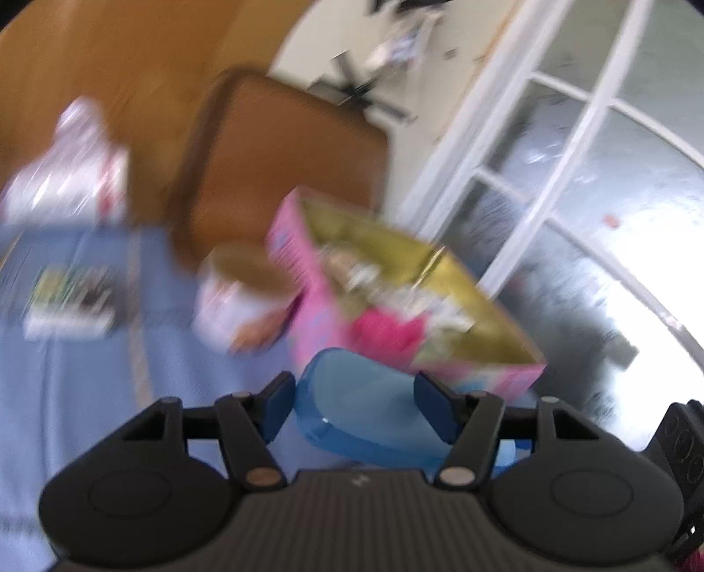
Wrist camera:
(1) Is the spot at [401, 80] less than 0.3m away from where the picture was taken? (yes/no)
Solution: No
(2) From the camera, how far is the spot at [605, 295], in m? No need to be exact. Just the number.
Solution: 0.45
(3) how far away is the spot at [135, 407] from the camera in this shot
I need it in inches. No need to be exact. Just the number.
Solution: 7
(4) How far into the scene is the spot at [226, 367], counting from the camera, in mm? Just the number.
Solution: 235
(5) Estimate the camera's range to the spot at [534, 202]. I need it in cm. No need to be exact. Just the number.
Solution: 52
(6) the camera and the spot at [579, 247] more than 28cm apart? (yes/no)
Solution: Yes
